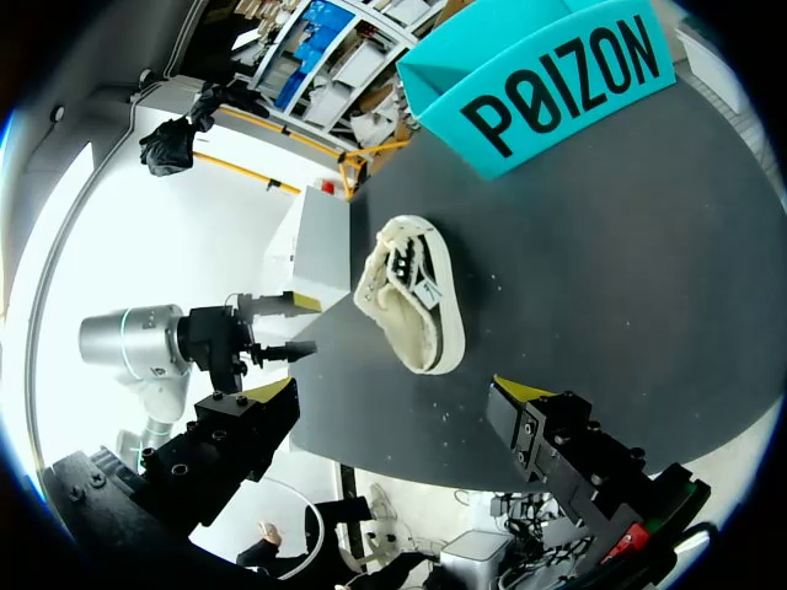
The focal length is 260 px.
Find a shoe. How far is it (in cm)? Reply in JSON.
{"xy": [412, 296], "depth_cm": 29.8}
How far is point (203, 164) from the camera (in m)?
1.539
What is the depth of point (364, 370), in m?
0.471
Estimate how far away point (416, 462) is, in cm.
32.4
